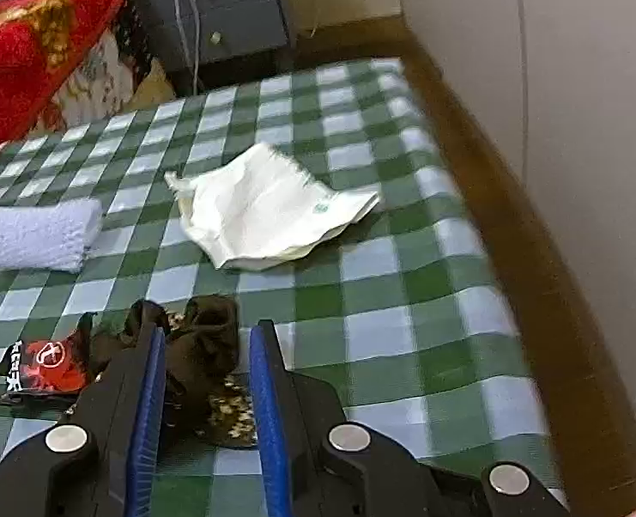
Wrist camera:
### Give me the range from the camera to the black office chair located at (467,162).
I don't see a black office chair.

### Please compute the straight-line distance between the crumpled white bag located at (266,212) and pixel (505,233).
roughly 544 mm

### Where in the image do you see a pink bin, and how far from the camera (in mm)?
No pink bin in view, so I can't say.

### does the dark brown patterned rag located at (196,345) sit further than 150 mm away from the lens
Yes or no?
Yes.

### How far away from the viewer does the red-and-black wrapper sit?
Roughly 250 mm from the viewpoint.

